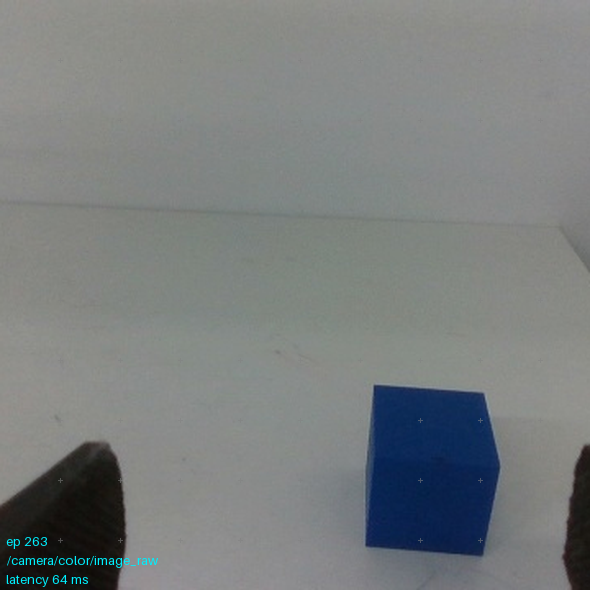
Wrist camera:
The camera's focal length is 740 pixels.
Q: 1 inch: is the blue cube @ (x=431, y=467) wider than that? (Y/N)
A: Y
